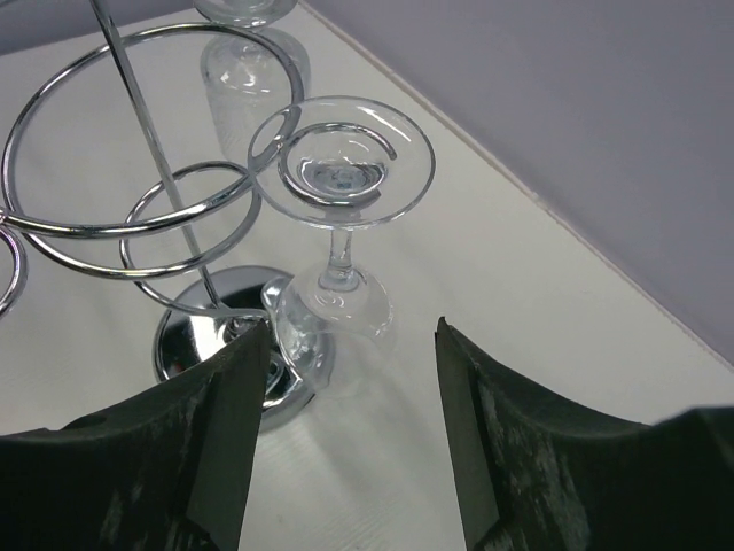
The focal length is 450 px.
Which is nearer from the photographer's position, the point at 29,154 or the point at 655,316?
the point at 655,316

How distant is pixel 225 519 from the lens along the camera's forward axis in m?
0.101

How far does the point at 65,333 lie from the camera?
37.9cm

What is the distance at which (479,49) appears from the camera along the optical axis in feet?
1.579

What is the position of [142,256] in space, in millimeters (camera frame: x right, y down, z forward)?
(-217, -20, 427)

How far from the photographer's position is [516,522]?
69mm

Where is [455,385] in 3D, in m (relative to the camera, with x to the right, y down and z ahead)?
(0.021, 0.026, 0.111)

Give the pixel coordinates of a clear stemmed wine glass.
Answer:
[341,172]

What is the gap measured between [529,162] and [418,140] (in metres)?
0.371

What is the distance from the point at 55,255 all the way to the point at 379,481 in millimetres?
254

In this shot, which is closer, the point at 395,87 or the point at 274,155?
the point at 274,155

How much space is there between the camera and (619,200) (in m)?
0.423

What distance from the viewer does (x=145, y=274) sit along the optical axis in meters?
0.201

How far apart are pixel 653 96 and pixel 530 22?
0.442 feet

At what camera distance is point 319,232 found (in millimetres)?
457

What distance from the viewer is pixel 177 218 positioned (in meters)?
0.161

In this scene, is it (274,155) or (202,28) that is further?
(202,28)

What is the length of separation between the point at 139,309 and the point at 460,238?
31.2 centimetres
